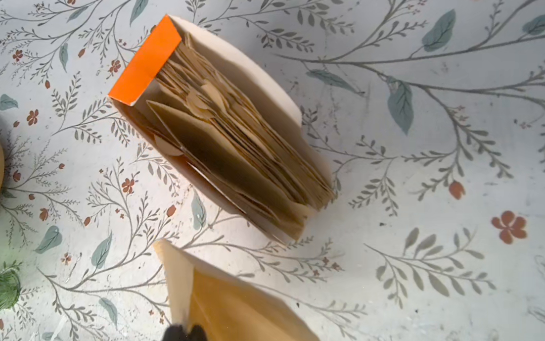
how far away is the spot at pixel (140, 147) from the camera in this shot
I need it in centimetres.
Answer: approximately 28.0 cm
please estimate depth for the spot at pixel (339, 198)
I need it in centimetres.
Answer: approximately 25.4 cm
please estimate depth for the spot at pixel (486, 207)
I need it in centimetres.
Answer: approximately 24.4 cm
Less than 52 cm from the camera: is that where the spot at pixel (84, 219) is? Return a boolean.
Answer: true
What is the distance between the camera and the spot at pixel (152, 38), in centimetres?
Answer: approximately 16.8 cm
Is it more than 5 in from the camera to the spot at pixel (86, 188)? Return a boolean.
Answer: true
